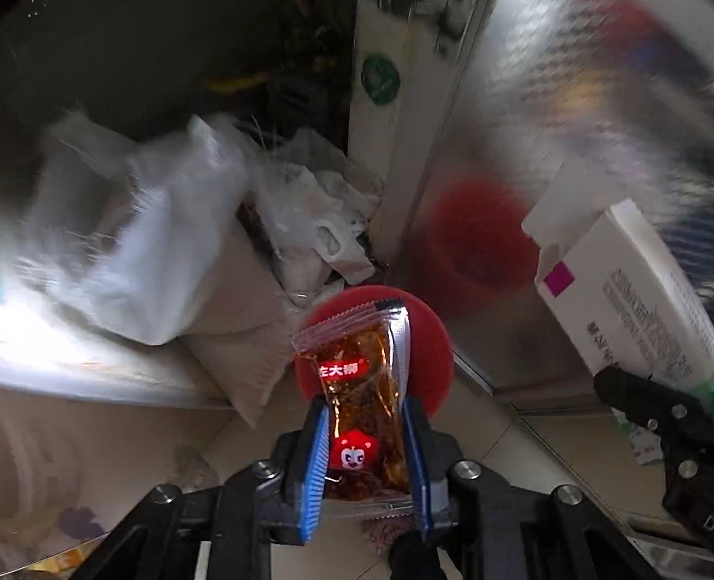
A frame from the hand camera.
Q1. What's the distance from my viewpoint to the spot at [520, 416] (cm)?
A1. 61.7cm from the camera.

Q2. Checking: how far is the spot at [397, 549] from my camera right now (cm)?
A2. I'd say 49.3cm.

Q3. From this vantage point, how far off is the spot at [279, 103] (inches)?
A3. It's 15.2in away.

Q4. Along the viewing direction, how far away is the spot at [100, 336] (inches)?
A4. It's about 9.5in away.

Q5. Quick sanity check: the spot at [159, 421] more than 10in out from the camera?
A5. yep

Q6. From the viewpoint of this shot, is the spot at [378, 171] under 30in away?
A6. yep

